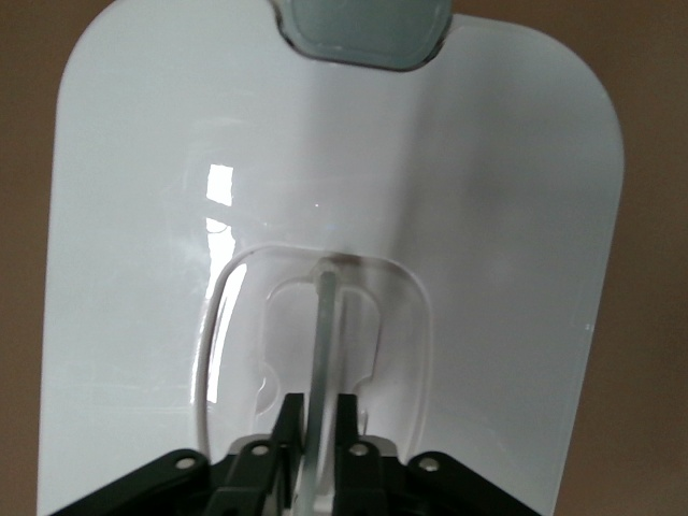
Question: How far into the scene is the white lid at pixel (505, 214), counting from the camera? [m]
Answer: 0.21 meters

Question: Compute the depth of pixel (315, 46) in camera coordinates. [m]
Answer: 0.19 meters

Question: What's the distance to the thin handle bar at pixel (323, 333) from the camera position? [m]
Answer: 0.20 meters

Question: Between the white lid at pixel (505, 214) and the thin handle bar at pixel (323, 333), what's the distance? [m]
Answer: 0.11 meters

